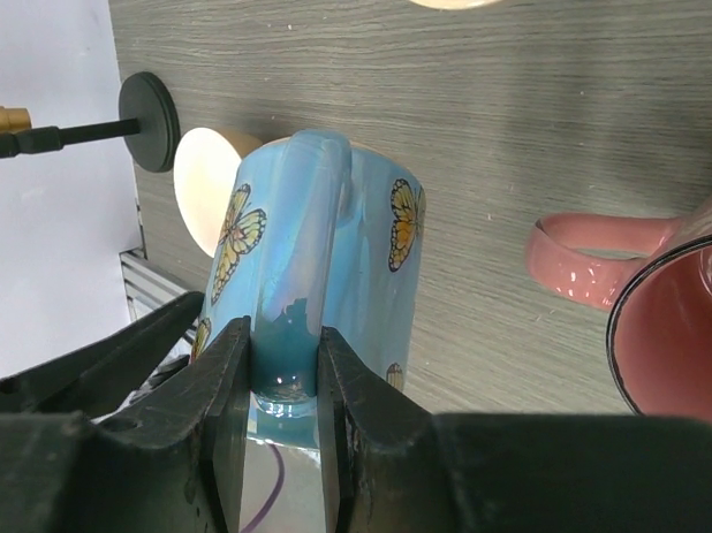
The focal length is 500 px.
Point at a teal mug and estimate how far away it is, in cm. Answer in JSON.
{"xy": [319, 250], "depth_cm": 14.3}
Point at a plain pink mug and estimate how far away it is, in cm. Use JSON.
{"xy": [688, 296], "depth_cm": 22.2}
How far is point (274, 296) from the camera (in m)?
0.141
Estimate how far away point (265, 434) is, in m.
0.153
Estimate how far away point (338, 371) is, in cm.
10.3
